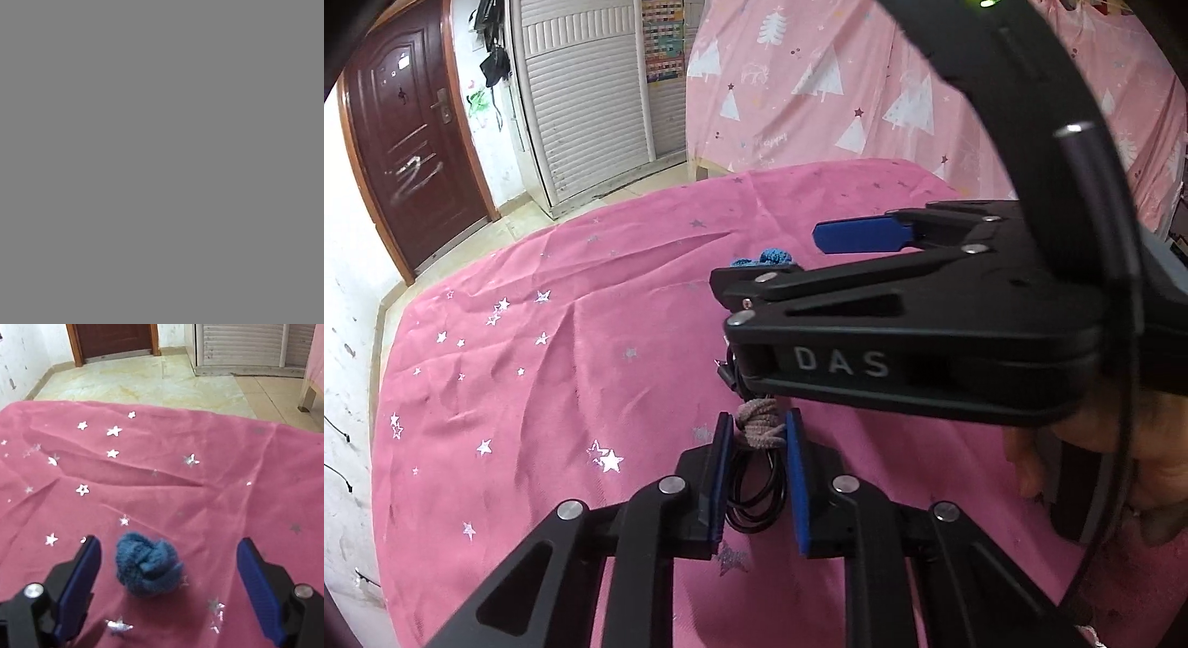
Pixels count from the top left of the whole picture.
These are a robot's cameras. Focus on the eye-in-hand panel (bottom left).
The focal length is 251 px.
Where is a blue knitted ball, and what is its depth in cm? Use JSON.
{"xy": [148, 570], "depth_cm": 10.8}
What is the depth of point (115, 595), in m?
0.127
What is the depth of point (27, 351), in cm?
180.7
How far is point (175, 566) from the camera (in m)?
0.114
